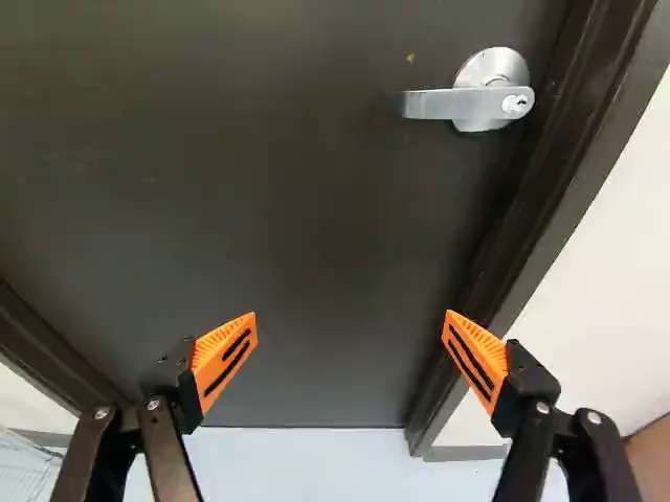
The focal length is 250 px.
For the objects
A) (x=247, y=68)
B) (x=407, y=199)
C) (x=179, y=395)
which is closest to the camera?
(x=179, y=395)

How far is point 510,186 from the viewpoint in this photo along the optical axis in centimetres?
33.5

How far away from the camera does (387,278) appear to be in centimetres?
46.2

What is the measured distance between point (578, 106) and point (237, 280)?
0.528m

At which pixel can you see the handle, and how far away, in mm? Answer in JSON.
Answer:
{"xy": [471, 103], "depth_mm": 232}

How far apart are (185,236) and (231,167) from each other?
15.5 cm

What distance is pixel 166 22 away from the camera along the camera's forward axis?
0.255 m

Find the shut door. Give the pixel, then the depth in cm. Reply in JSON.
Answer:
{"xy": [262, 208], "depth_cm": 38.2}

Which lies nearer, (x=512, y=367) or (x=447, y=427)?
(x=512, y=367)

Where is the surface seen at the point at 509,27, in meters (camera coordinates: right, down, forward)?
(0.171, -0.243, 0.250)

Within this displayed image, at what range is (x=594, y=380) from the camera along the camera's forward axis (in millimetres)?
557

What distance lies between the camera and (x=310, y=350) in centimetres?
60.6

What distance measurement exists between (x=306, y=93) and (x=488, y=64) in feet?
0.663

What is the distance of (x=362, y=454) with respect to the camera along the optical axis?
0.865 meters

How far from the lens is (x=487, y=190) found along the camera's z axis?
0.358 m

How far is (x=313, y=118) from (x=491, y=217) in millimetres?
292

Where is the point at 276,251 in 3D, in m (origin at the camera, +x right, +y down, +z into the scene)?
(-0.116, -0.019, 0.429)

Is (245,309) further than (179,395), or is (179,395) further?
(245,309)

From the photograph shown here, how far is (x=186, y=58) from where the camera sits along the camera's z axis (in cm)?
27.4
